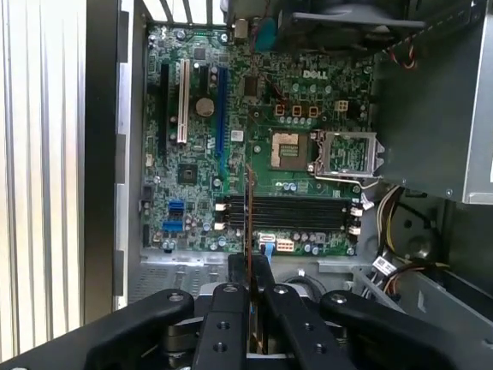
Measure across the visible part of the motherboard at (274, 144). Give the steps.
True span ≈ 24.3 cm
Edge pixels: (143, 137), (367, 150)
Apparent span = √((367 - 143)² + (150 - 137)²) = 224 px
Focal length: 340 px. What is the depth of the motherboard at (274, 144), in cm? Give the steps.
Depth = focal length · true span / apparent span = 340 · 24.3 / 224 = 36.9 cm
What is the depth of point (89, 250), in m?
0.217
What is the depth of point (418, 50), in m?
0.296
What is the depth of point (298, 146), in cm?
37.0
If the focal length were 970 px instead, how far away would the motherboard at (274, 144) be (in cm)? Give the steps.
Depth = focal length · true span / apparent span = 970 · 24.3 / 224 = 105.2 cm
